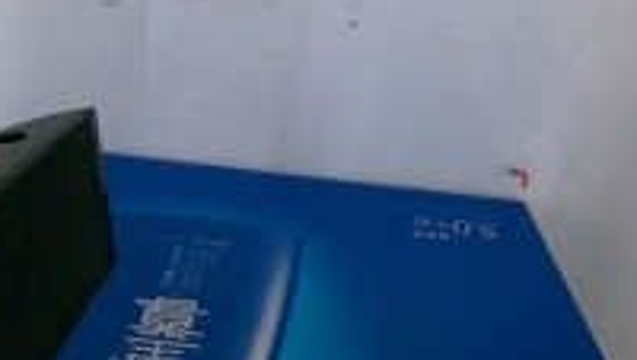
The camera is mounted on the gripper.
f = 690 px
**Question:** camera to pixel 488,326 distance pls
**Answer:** 204 mm

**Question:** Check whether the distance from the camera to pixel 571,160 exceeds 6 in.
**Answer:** yes

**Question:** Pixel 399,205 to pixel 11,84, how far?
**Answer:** 151 mm

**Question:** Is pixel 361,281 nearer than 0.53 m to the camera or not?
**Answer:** yes

